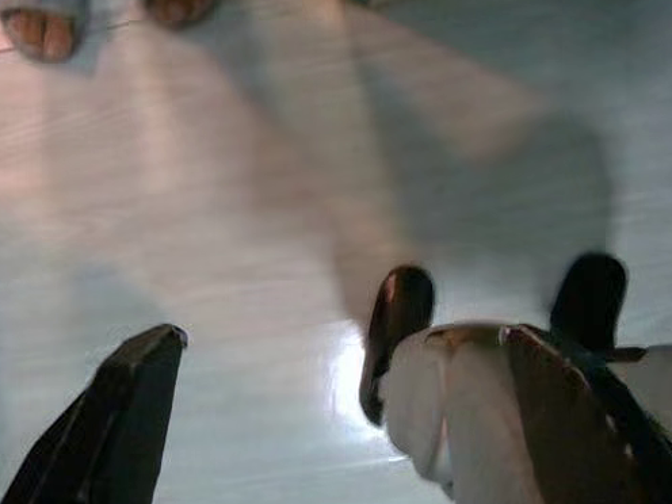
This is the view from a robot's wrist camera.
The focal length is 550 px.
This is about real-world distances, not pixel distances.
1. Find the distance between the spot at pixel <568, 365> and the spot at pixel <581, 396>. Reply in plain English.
The 3D distance between the spot at pixel <568, 365> and the spot at pixel <581, 396> comes to 7 millimeters.
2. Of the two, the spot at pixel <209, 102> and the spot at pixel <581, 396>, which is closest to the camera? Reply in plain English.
Depth-wise, of the spot at pixel <209, 102> and the spot at pixel <581, 396>, the nearer is the spot at pixel <581, 396>.
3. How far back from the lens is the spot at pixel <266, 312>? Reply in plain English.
The spot at pixel <266, 312> sits 636 millimeters from the camera.
